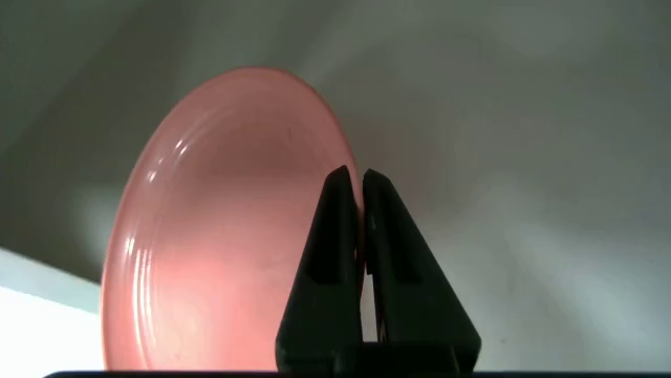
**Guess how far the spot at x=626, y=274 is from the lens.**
Depth: 13.5 cm.

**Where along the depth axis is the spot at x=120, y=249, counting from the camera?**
About 18.1 cm.

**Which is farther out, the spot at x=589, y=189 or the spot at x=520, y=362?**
That's the spot at x=589, y=189.

